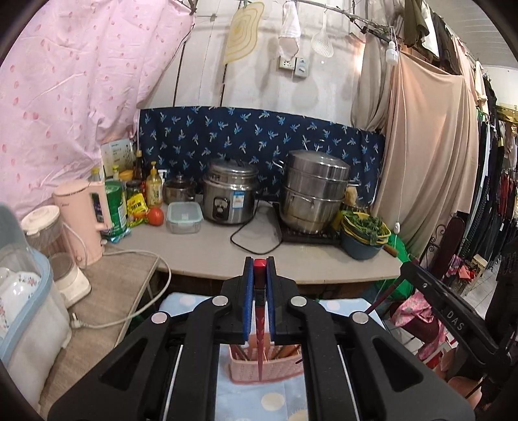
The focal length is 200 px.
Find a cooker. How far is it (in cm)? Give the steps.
Position in the image: (228, 201)
Opposite edges: (222, 224), (234, 161)
Size in the image = sqrt((234 - 222)^2 + (224 - 161)^2) = 64 px
True size: about 27.9 cm
Depth = focal length * true size / size in the image = 200 * 27.9 / 64 = 87.2 cm
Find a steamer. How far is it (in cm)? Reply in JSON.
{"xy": [316, 191], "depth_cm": 74.3}
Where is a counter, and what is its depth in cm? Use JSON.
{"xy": [227, 256], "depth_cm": 69.4}
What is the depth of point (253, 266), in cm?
11.0
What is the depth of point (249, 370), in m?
0.28
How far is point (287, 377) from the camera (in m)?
0.33
